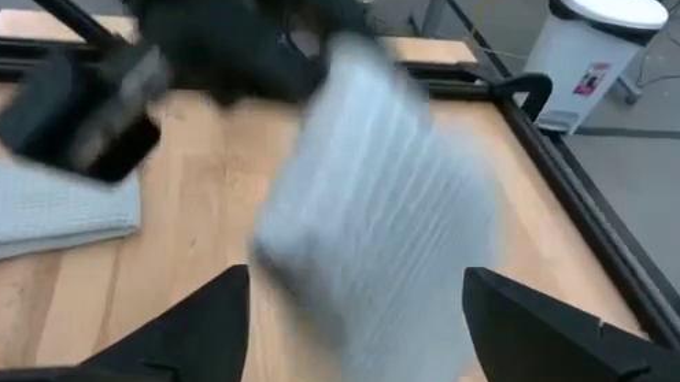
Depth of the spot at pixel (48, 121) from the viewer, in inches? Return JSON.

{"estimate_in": 4.9}

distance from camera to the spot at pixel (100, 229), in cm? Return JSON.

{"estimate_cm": 38.7}

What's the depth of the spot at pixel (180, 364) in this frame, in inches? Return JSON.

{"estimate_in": 2.4}

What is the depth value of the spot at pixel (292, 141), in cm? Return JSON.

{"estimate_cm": 54.0}

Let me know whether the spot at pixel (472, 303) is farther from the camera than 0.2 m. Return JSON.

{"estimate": false}

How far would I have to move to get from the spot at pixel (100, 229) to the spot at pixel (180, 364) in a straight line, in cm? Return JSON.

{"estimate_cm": 37.9}

